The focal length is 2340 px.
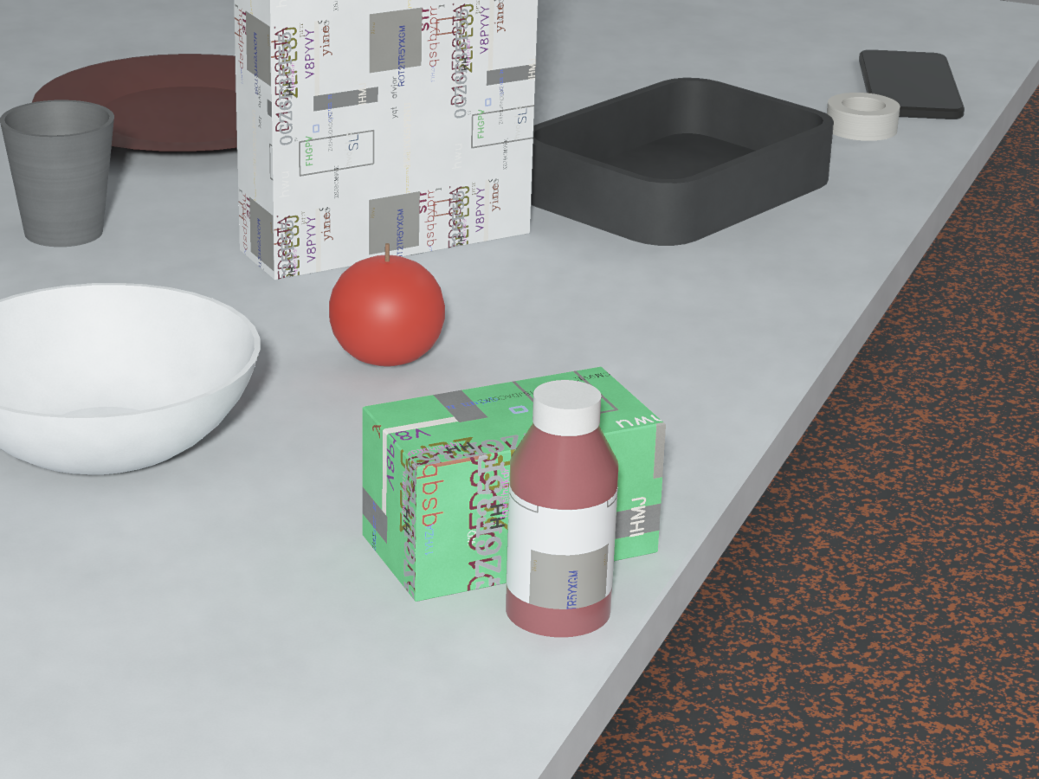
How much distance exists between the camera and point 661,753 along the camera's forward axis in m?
2.127

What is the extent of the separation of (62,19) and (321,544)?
893mm

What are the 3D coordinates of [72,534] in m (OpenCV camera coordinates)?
(-0.217, 0.070, 1.136)

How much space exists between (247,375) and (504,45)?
352 millimetres

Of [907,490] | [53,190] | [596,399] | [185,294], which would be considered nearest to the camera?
[596,399]

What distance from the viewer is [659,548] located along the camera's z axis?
1.141 meters

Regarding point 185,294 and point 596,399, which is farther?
point 185,294

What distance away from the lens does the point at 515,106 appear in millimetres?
1463

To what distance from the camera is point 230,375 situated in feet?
4.050

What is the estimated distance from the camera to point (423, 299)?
1.292 metres

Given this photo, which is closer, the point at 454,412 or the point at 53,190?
the point at 454,412

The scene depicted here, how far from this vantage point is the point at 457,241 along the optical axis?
58.34 inches

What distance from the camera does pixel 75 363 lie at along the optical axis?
1268mm

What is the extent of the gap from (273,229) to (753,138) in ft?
1.325

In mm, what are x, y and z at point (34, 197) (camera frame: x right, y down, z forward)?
(-300, -118, 1447)

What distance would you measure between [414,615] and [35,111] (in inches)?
21.70

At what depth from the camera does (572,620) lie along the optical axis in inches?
41.77
